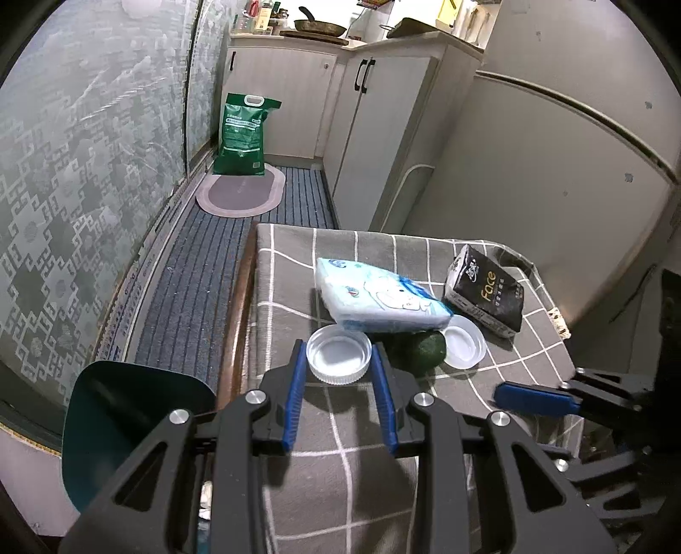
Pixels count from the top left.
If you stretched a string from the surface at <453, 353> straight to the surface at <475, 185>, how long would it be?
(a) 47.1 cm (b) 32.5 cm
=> (b)
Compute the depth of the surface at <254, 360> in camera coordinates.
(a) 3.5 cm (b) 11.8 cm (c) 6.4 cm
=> (b)
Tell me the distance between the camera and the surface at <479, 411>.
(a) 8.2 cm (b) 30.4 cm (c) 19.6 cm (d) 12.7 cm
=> (d)
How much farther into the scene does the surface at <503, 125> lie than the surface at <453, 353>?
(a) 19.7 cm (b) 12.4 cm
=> (b)
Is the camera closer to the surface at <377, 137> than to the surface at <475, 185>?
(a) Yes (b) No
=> (b)
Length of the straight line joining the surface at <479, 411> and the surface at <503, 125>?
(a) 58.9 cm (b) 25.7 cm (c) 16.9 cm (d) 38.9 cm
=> (d)
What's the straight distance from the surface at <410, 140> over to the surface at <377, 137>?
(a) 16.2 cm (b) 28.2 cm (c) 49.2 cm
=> (a)
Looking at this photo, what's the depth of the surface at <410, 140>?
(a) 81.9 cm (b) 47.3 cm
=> (b)
